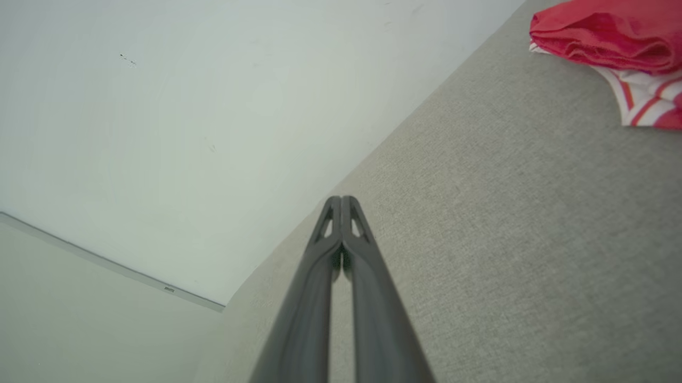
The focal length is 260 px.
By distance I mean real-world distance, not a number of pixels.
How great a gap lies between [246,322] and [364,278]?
1.726 ft

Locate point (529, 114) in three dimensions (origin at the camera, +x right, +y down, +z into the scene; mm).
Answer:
(161, -62, 217)

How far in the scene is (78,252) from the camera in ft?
3.160

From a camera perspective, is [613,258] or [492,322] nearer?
[613,258]

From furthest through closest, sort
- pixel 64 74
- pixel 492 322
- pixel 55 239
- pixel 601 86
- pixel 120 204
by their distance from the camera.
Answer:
pixel 55 239, pixel 120 204, pixel 64 74, pixel 601 86, pixel 492 322

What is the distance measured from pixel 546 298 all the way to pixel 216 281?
1144mm

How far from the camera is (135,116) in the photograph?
65.8 cm

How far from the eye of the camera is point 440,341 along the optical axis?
0.176m

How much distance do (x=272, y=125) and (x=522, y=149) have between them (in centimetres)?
56.7

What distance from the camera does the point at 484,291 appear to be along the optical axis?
0.561 feet

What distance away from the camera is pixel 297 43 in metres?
0.551

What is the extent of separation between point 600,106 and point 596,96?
1.2cm

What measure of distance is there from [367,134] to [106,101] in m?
0.667

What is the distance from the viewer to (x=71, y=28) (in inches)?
21.50

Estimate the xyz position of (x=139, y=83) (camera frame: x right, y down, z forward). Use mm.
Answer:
(-479, -251, 609)

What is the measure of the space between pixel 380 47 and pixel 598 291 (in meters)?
0.551

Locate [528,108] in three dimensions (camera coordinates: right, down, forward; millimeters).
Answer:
(163, -69, 221)

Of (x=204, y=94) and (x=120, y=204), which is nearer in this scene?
(x=204, y=94)

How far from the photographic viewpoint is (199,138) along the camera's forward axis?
68.6 cm

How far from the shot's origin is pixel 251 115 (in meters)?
0.644

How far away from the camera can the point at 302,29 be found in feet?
1.758

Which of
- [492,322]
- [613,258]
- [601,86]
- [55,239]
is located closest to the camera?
[613,258]

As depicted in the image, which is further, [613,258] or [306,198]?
[306,198]
